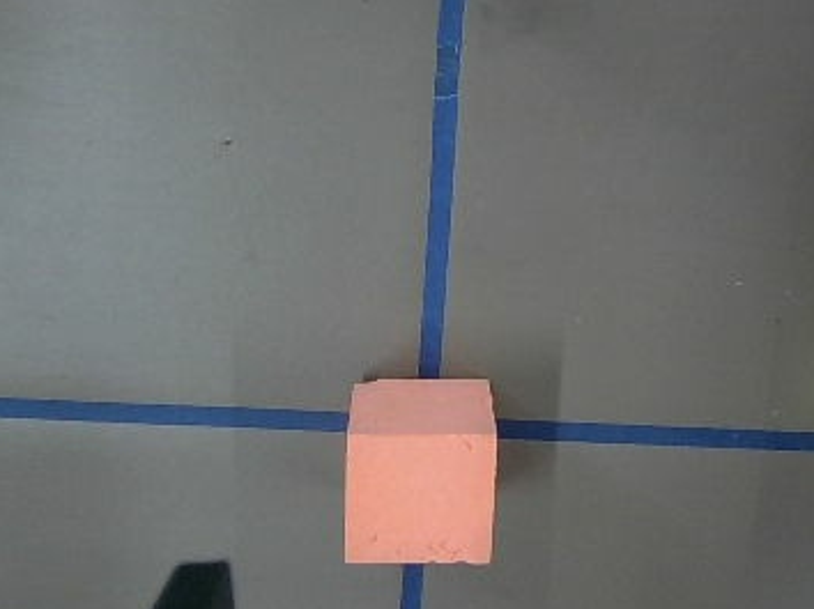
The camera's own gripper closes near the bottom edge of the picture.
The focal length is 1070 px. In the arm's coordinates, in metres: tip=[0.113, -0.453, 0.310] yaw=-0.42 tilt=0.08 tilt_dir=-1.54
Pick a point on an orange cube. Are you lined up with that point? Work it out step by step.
Orange cube: at (419, 435)
Where the gripper would land: (475, 194)
Gap right in the image ≈ -0.026 m
Gap up in the image ≈ -0.088 m
Image right, in the arm's axes = (cos(yaw), sin(yaw)) = (cos(-0.42), sin(-0.42)) = (0.913, -0.408)
Image up, in the arm's axes = (-sin(yaw), cos(yaw)) = (0.408, 0.913)
Move = gap right · image right + gap up · image up = -0.026 · (0.913, -0.408) + (-0.088) · (0.408, 0.913) = (-0.060, -0.070) m
Goal = tip + move = (0.113, -0.453) + (-0.060, -0.070) = (0.053, -0.523) m
Distance to move = √((-0.060)² + (-0.070)²) = 0.092 m
Lined up (within 0.02 m)? 0.092 ≥ 0.02, so no
